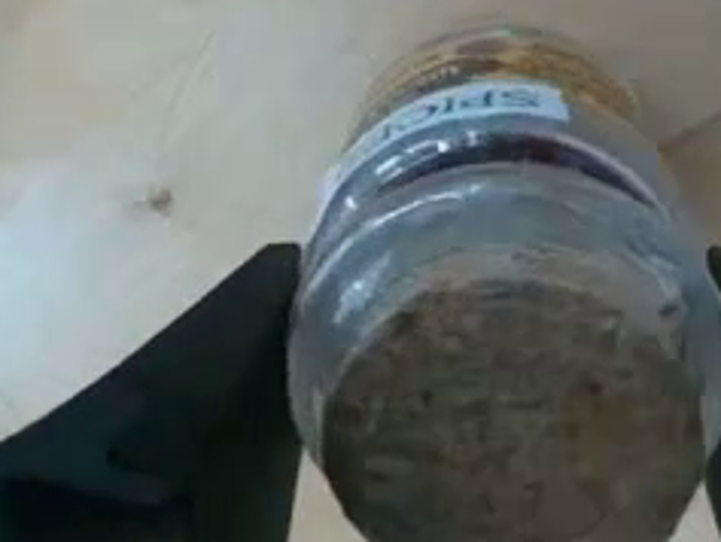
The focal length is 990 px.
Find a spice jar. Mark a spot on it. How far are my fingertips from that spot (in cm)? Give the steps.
Where the fingertips would meet: at (465, 298), depth ≈ 11.0 cm
Spice jar: at (509, 339), depth ≈ 7.6 cm
Ahead = object depth - fingertip depth = 7.6 - 11.0 = -3.4 cm
Right of the fingertips ≈ 0.0 cm
Down from the fingertips ≈ -0.3 cm
Straight-line distance = √(ahead² + right² + down²) = √((-3.4)² + 0.0² + (-0.3)²) = 3.4 cm
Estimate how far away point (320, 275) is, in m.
0.085
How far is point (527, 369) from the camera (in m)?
0.077
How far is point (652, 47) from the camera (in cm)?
12.5
